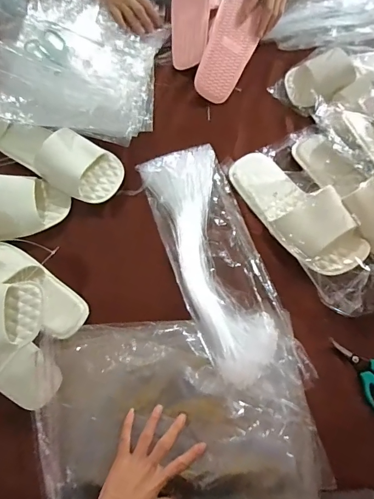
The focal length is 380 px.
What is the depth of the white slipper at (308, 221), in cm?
64.1
